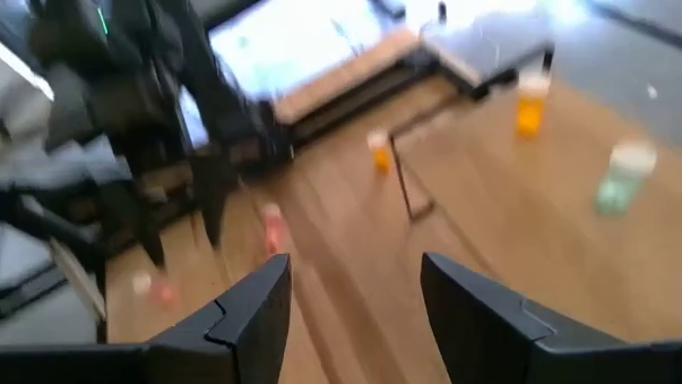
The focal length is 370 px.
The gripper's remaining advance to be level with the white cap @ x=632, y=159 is 6.6 inches.
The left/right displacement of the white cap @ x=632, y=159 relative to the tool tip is 8.4 inches right.
